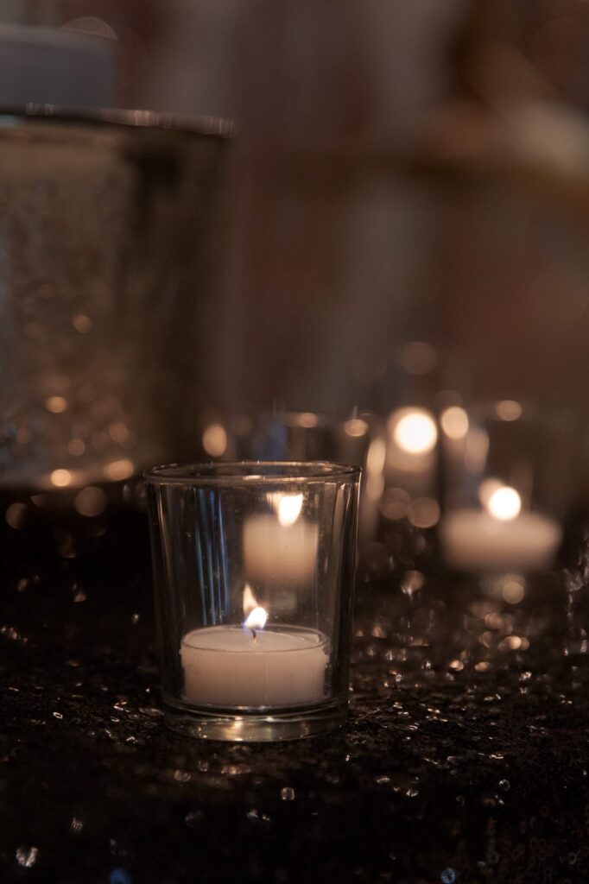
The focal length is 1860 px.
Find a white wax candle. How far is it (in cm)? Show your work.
Position in the image: (253, 666)
Endpoints: (182, 666), (326, 666)
Size in pixels = 326 - 182 = 144 px
Physical size ≈ 3.6 cm
Depth = focal length × physical size / size in pixels = 1860 × 3.6 / 144 = 46.5 cm
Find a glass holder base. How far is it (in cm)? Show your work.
Position in the image: (255, 722)
Endpoints: (167, 724), (343, 722)
Size in pixels = √((343 - 167)² + (724 - 722)²) = 176 px
Physical size ≈ 4.4 cm
Depth = focal length × physical size / size in pixels = 1860 × 4.4 / 176 = 46.5 cm
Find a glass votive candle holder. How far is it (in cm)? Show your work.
Position in the image: (253, 596)
Endpoints: (253, 462), (256, 740)
Size in pixels = √((256 - 253)² + (740 - 462)²) = 278 px
Physical size ≈ 7.2 cm
Depth = focal length × physical size / size in pixels = 1860 × 7.2 / 278 = 48.2 cm
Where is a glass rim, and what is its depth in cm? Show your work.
Position in the image: (251, 473)
Endpoints: (143, 475), (361, 471)
Size in pixels = √((361 - 143)² + (475 - 471)²) = 218 px
Physical size ≈ 5.8 cm
Depth = focal length × physical size / size in pixels = 1860 × 5.8 / 218 = 49.5 cm
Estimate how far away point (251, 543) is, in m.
0.483
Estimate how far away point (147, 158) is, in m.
0.638
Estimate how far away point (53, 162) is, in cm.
61.6
